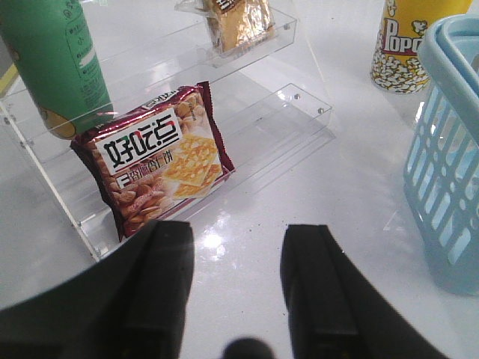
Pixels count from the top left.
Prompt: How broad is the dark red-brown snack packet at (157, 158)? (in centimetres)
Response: 13.6

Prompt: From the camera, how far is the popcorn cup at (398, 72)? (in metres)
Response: 0.552

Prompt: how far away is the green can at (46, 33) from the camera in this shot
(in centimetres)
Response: 28.4

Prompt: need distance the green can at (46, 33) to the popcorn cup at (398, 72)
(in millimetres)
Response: 470

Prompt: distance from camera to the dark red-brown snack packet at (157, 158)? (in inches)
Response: 14.3

